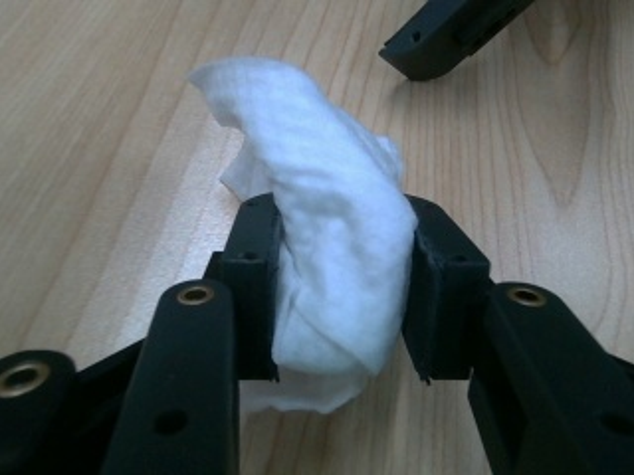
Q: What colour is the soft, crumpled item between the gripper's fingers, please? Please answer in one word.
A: White
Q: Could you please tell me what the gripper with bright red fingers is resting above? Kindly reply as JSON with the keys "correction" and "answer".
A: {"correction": "The gripper's fingers are black, not bright red.", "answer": "A surface with a wood-grain pattern"}
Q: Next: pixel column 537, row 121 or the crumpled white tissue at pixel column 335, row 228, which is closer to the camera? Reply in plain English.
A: The crumpled white tissue at pixel column 335, row 228 is closer to the camera.
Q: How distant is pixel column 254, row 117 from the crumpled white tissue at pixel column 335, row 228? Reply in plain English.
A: Roughly 2.7 centimetres.
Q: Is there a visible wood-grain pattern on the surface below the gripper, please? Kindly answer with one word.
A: Yes
